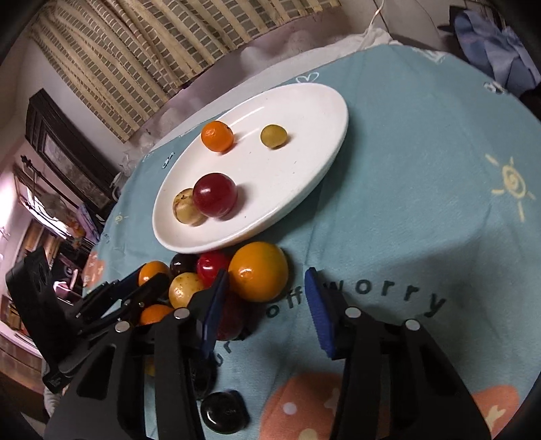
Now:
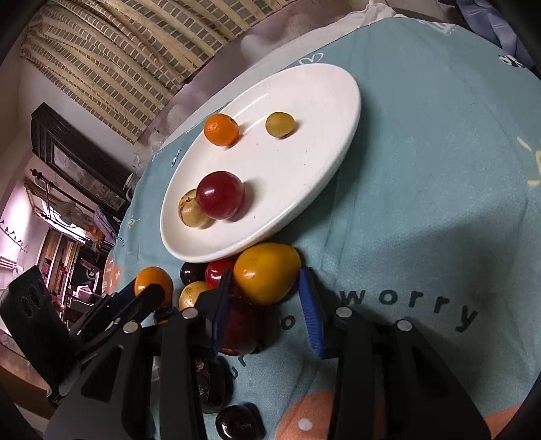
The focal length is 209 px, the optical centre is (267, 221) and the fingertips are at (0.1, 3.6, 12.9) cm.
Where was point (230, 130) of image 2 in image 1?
[225, 137]
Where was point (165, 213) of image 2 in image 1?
[159, 209]
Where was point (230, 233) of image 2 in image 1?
[221, 230]
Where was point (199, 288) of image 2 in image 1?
[189, 277]
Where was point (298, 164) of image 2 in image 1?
[287, 172]
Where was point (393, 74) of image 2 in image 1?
[380, 98]
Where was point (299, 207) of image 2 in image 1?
[285, 209]
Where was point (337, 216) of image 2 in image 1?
[320, 218]
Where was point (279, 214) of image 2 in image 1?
[266, 214]
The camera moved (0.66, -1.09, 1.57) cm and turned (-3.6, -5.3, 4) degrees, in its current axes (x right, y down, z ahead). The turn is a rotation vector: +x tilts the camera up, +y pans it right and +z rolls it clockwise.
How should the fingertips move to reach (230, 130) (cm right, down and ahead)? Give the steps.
Same point in image 1: (225, 137)
Lens distortion: small
Without the rotation = (225, 137) rotated by (3.6, 5.3, -4) degrees = (238, 125)
Shift in x = 238 - 230 = 8 px, too small to triangulate
Depth by eye ~ 24.0 cm
Right of the camera ~ -4.7 cm
Down from the camera ~ -11.3 cm
From the fingertips = (right, down, depth) - fingertips = (-4.7, -11.3, 24.0) - (0.1, 3.6, 12.9) = (-4.8, -14.9, 11.1) cm
Between the fingers? no
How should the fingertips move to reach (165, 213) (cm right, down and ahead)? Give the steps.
Same point in image 1: (159, 209)
Lens distortion: too large to triangulate
Depth by eye ~ 23.3 cm
Right of the camera ~ -12.5 cm
Down from the camera ~ -0.9 cm
From the fingertips = (right, down, depth) - fingertips = (-12.5, -0.9, 23.3) - (0.1, 3.6, 12.9) = (-12.6, -4.5, 10.4) cm
Between the fingers? no
